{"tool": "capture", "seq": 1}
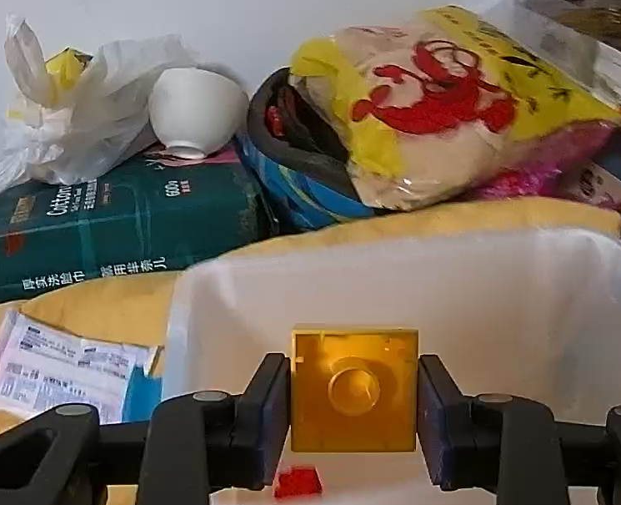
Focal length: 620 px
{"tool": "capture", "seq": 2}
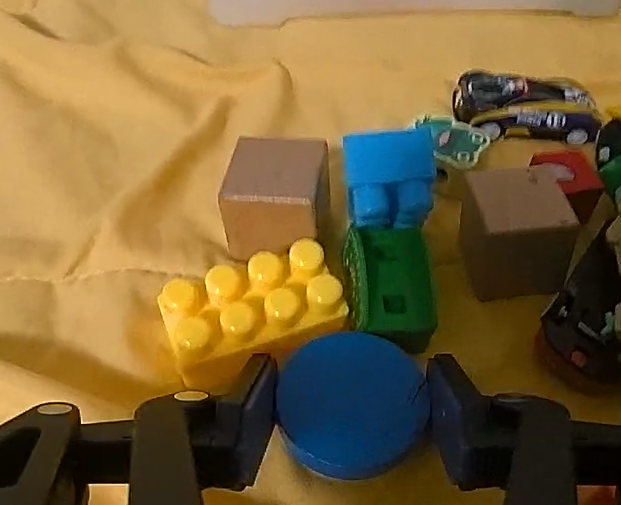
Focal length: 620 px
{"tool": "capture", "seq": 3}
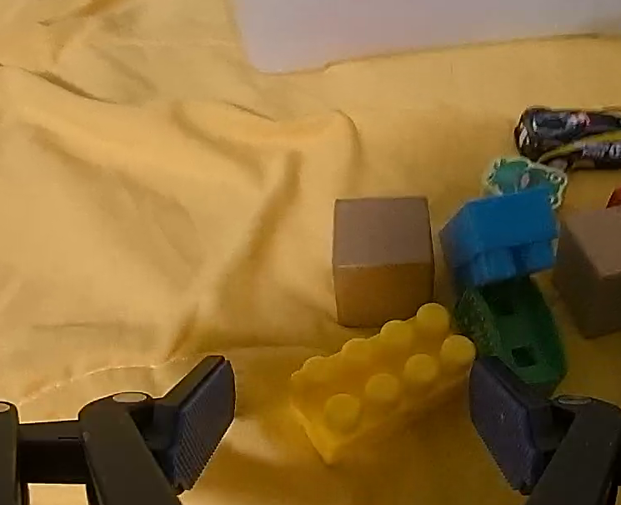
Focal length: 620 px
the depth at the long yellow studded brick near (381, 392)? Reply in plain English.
From the viewpoint of this photo, the long yellow studded brick near (381, 392) is 15.3 centimeters away.
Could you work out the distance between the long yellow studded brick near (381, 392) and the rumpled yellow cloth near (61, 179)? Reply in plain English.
The segment joining the long yellow studded brick near (381, 392) and the rumpled yellow cloth near (61, 179) has a length of 15.8 centimeters.
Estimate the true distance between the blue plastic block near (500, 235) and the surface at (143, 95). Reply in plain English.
A straight line from the blue plastic block near (500, 235) to the surface at (143, 95) would be 18.9 centimeters long.
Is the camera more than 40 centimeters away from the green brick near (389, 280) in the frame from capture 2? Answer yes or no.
No.
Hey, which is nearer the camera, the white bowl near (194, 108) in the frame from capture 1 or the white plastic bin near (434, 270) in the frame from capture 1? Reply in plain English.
Between the white plastic bin near (434, 270) in the frame from capture 1 and the white bowl near (194, 108) in the frame from capture 1, the nearer to the camera turns out to be the white plastic bin.
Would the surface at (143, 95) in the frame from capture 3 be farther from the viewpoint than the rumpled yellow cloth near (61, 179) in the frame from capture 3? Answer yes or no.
Yes.
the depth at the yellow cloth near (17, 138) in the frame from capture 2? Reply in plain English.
The camera sees the yellow cloth near (17, 138) in the frame from capture 2 at a depth of 23.0 centimeters.
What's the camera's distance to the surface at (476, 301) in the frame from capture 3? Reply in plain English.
The z-distance from the camera to the surface at (476, 301) in the frame from capture 3 is 17.7 centimeters.
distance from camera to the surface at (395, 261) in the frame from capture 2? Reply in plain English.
The range from the camera to the surface at (395, 261) in the frame from capture 2 is 17.9 centimeters.
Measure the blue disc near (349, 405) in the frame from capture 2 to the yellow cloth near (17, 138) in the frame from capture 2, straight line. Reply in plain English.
The straight-line distance between the blue disc near (349, 405) in the frame from capture 2 and the yellow cloth near (17, 138) in the frame from capture 2 is 17.4 centimeters.
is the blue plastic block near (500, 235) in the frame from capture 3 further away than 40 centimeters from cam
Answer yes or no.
No.
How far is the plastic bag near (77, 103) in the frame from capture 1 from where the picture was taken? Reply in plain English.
The camera sees the plastic bag near (77, 103) in the frame from capture 1 at a depth of 49.6 centimeters.
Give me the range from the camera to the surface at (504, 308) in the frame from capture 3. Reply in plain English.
The picture puts the surface at (504, 308) in the frame from capture 3 at a depth of 17.8 centimeters.
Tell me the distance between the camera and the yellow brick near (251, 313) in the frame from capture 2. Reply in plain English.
From the lens, the yellow brick near (251, 313) in the frame from capture 2 is about 16.2 centimeters away.
